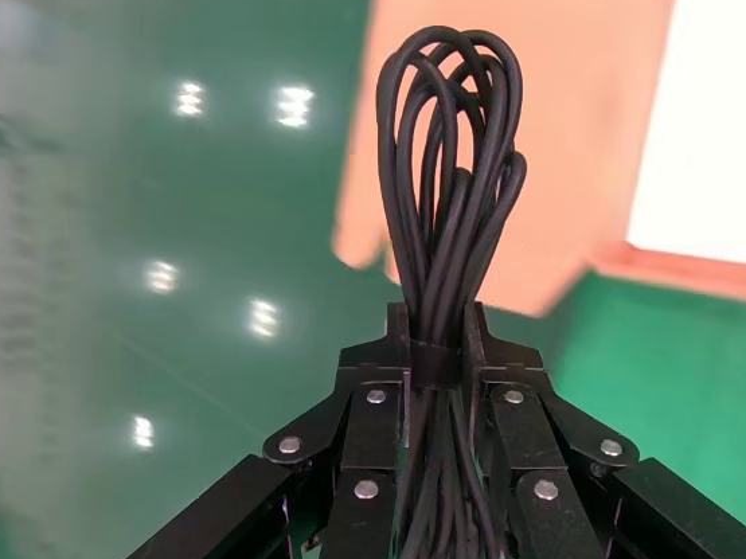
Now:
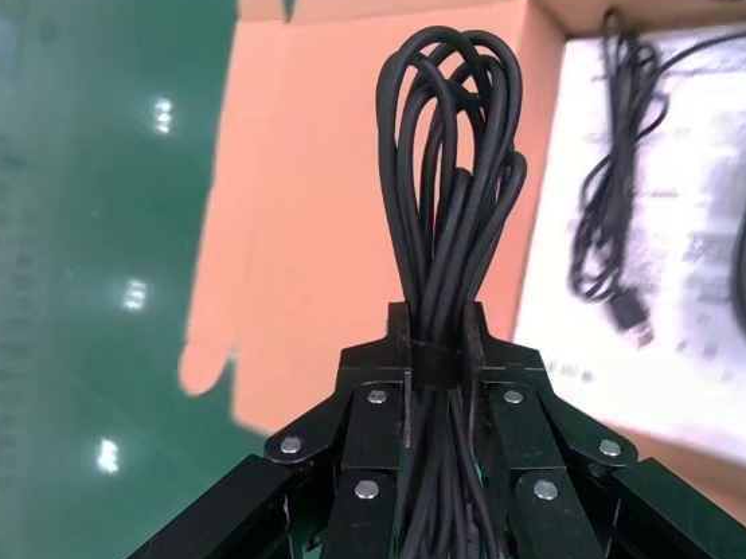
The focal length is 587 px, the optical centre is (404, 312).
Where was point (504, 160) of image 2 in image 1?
on the gripper
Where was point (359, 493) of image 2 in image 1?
on the gripper
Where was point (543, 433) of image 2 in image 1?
on the gripper
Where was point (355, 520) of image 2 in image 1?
on the gripper
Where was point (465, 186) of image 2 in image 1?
on the gripper
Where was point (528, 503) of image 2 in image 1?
on the gripper
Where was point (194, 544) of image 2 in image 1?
on the gripper
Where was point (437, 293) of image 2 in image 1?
on the gripper
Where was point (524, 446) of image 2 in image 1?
on the gripper
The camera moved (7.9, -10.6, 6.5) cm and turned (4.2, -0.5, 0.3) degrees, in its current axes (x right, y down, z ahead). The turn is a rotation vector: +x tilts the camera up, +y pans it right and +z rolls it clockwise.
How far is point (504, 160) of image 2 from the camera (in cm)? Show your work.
Match in image 1: it moves with the camera, so can't triangulate
Depth ≈ 15.4 cm
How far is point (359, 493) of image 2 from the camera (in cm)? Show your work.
Match in image 1: it moves with the camera, so can't triangulate
Depth ≈ 9.2 cm
